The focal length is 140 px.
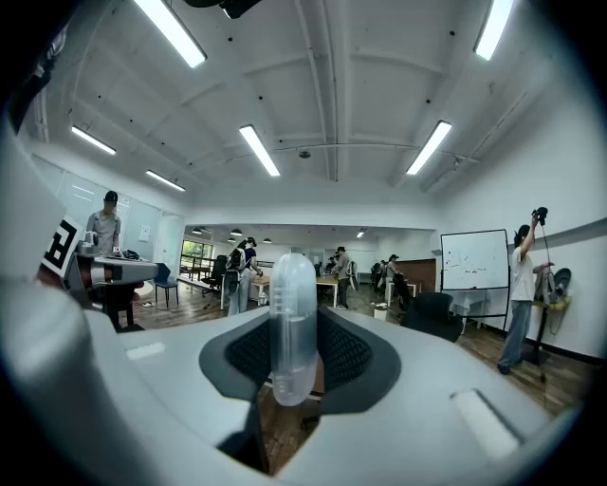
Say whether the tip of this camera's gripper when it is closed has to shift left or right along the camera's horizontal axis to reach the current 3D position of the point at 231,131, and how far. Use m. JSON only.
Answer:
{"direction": "left", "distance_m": 1.425}

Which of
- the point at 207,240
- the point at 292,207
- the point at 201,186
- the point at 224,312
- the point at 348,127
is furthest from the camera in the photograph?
the point at 207,240

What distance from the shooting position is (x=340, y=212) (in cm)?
336.0

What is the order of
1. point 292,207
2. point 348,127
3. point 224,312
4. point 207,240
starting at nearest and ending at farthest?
point 348,127
point 224,312
point 292,207
point 207,240

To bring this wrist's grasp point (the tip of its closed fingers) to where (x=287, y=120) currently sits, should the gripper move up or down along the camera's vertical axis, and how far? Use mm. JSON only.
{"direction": "up", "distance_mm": 2092}

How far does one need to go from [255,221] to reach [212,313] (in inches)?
96.65

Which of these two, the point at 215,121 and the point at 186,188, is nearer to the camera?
the point at 215,121

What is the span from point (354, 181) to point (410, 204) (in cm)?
152.6

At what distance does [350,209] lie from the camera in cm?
332.4

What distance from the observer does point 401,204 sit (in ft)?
10.085

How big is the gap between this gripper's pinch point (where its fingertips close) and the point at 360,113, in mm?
2691

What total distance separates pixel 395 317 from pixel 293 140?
168.02 inches

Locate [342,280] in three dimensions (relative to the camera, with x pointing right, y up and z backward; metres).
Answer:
(0.992, -1.053, -3.524)

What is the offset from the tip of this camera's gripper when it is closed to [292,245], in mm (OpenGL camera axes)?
(-484, -200, -5951)

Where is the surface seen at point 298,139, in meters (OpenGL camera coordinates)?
(-0.113, 1.945, -2.445)

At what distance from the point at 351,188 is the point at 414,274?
348.4 centimetres

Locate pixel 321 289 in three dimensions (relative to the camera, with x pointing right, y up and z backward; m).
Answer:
(0.580, -1.611, -4.485)

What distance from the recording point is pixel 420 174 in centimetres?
259.7

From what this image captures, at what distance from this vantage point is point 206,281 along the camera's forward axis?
123.80 inches

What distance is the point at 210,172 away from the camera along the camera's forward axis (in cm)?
360.8

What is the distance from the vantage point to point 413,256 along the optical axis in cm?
402.2

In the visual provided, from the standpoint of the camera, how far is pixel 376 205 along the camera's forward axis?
10.525 feet

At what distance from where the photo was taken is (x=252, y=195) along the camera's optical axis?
390.8cm

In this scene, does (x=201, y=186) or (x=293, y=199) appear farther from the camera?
(x=201, y=186)

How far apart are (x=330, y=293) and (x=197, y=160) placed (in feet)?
18.297

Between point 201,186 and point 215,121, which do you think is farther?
point 201,186

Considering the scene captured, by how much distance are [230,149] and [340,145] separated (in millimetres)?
2488
